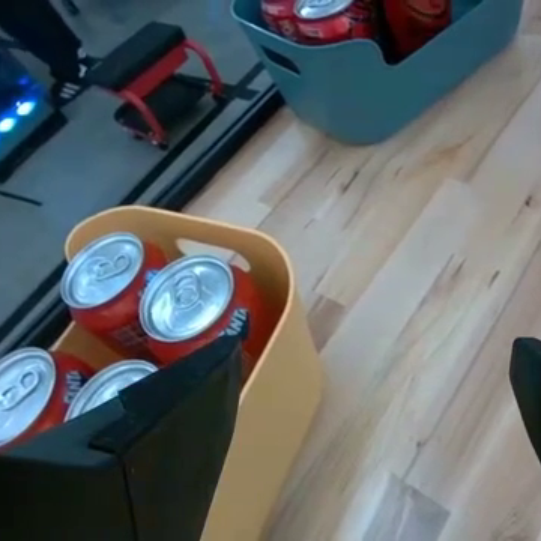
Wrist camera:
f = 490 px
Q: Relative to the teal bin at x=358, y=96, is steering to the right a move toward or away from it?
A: toward
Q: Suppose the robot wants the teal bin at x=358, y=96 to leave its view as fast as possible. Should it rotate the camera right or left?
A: left
